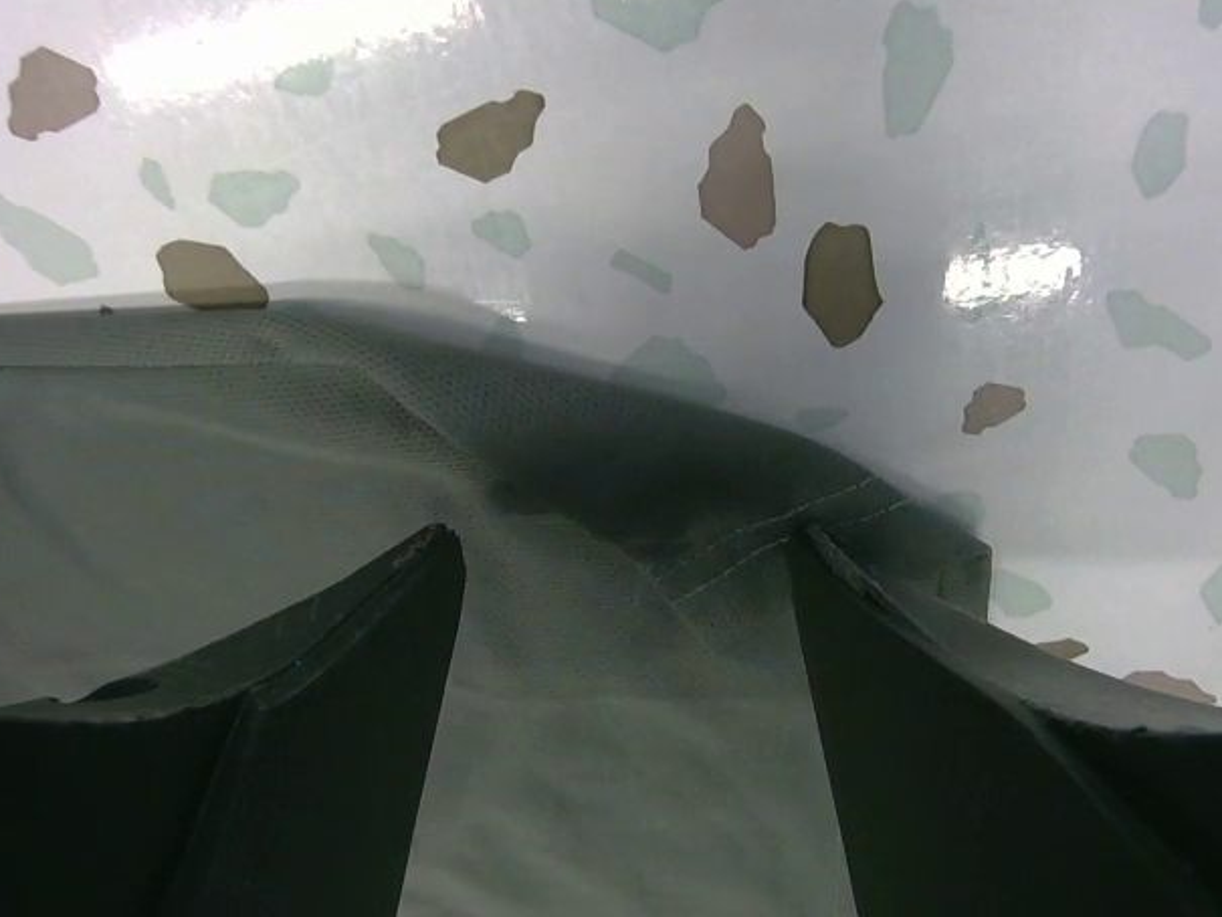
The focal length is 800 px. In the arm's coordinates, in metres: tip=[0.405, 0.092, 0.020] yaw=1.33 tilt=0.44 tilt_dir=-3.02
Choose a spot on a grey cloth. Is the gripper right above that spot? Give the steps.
Grey cloth: pixel (180, 471)
Spot straight below the gripper: (629, 520)
Offset right in the image ≈ -0.096 m
Offset up in the image ≈ 0.003 m
Image right, in the arm's axes = (cos(yaw), sin(yaw)) = (cos(1.33), sin(1.33)) = (0.238, 0.971)
Image up, in the arm's axes = (-sin(yaw), cos(yaw)) = (-0.971, 0.238)
Move = offset right × image right + offset up × image up = -0.096 × (0.238, 0.971) + 0.003 × (-0.971, 0.238) = (-0.026, -0.093) m
Target = tip + move = (0.405, 0.092) + (-0.026, -0.093) = (0.379, -0.001) m
Distance to move = √((-0.026)² + (-0.093)²) = 0.097 m
Lined up (within 0.02 m)? 0.097 ≥ 0.02, so no
